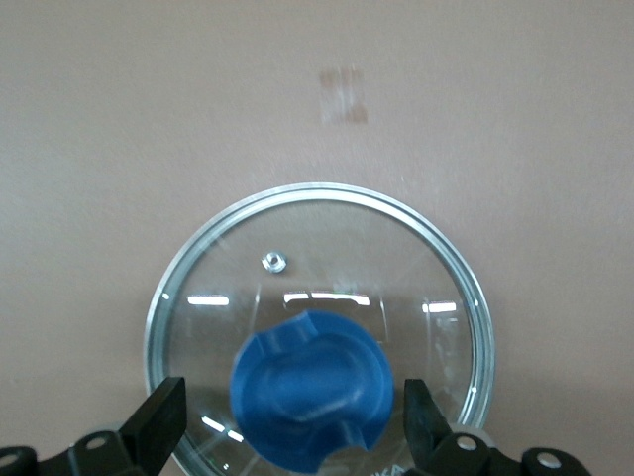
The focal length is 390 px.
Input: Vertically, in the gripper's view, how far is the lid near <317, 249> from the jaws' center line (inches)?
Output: 2.2 inches up
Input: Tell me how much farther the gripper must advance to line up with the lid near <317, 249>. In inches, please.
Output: 1.4 inches
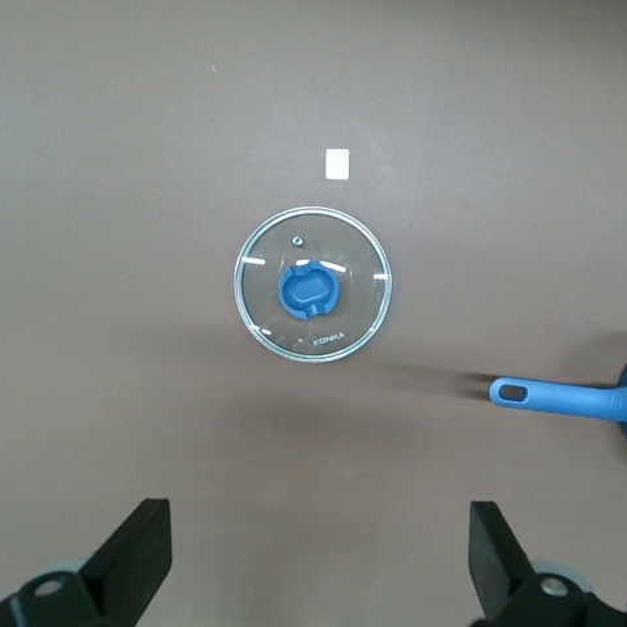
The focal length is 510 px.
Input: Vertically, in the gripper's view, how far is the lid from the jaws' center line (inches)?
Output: 2.6 inches up
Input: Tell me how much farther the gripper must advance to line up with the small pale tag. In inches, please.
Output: 15.5 inches
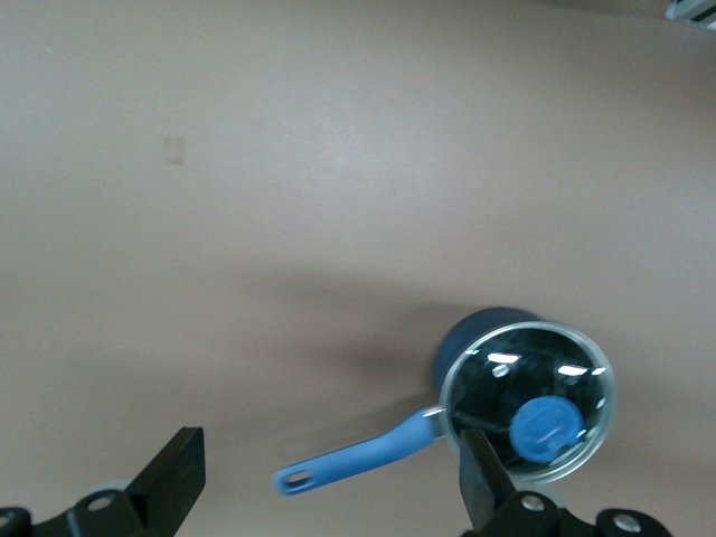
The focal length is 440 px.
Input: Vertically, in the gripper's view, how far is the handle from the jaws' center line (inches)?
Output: 5.4 inches down
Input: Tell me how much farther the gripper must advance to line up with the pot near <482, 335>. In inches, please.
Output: 9.9 inches
